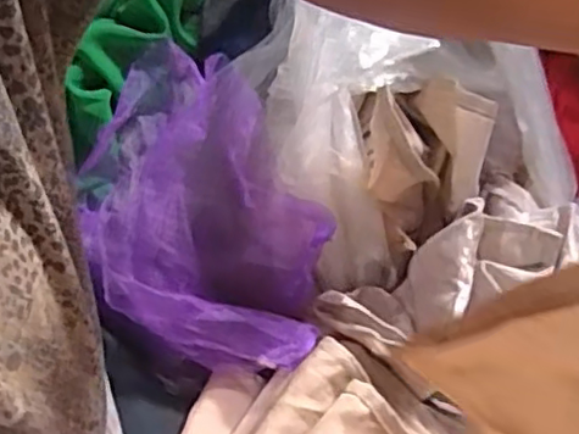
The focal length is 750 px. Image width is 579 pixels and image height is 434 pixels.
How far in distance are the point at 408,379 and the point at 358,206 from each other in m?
0.121

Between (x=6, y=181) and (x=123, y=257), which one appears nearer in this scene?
(x=6, y=181)

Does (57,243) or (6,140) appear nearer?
(6,140)

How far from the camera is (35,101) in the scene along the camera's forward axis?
10.32 inches

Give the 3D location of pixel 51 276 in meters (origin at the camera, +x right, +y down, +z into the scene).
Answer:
(-0.094, 0.023, 0.290)

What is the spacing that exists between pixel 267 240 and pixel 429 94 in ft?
0.516

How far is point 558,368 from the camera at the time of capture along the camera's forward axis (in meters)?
0.270

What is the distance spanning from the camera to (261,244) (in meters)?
0.525

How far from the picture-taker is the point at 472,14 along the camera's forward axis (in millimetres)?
241

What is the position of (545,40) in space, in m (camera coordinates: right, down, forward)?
(0.073, -0.051, 0.226)

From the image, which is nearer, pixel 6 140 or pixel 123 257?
pixel 6 140

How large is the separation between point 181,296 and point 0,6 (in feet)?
0.905

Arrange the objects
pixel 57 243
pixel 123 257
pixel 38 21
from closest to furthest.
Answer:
pixel 38 21
pixel 57 243
pixel 123 257

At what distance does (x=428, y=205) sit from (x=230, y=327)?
0.557 ft

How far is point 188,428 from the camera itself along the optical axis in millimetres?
488

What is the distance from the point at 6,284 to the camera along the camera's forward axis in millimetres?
251

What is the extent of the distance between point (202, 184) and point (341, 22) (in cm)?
15.6

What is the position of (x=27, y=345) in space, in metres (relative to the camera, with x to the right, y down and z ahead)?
(-0.098, 0.048, 0.272)

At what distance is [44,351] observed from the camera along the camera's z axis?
287 mm

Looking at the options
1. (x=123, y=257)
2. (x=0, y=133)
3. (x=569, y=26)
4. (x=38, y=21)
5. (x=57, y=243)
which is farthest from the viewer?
(x=123, y=257)

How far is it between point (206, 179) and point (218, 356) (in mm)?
126

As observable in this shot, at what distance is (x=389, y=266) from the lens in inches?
21.14

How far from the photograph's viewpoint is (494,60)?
569 mm
